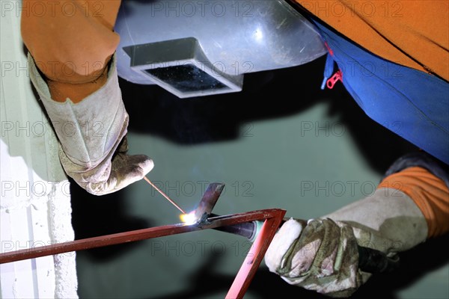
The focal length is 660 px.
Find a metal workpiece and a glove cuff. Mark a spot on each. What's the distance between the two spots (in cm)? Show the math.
Metal workpiece: at (208, 202), depth ~ 94.9 cm
Glove cuff: at (85, 122), depth ~ 90.2 cm
Difference across the image ~ 20.3 cm
Depth difference = 94.9 - 90.2 = 4.7 cm
Straight-line distance = sqrt(difference across the image**2 + depth difference**2) = sqrt(20.3**2 + 4.7**2) = 20.8 cm
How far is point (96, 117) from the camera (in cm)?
90.8
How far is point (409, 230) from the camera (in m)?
1.327
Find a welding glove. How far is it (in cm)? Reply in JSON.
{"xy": [341, 239], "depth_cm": 116.5}
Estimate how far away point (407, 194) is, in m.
1.376
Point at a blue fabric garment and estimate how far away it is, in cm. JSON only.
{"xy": [393, 93], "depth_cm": 109.6}
